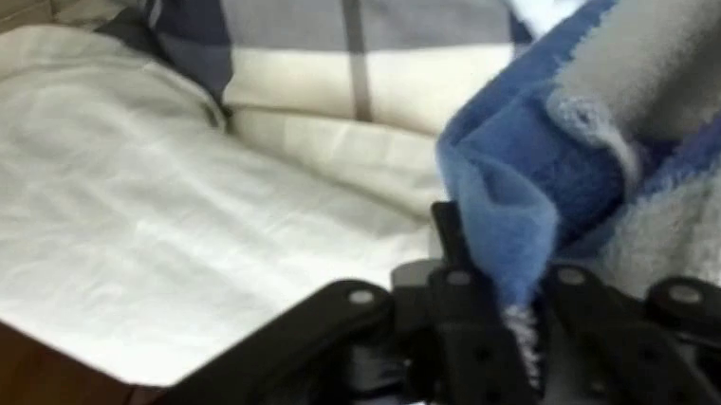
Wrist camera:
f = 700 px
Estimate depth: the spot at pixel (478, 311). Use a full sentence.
The camera is separated from the spot at pixel (478, 311) by 4.6 inches.

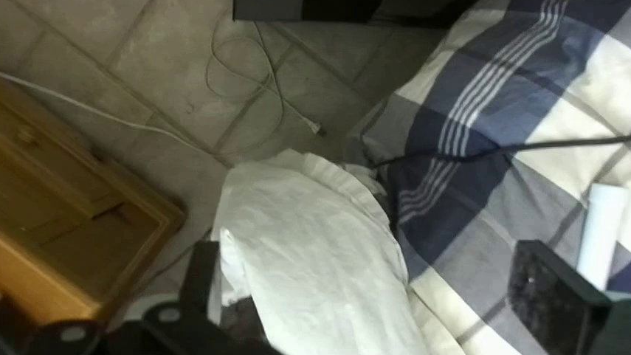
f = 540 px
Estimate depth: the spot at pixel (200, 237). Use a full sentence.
The camera is separated from the spot at pixel (200, 237) by 49.9 inches.

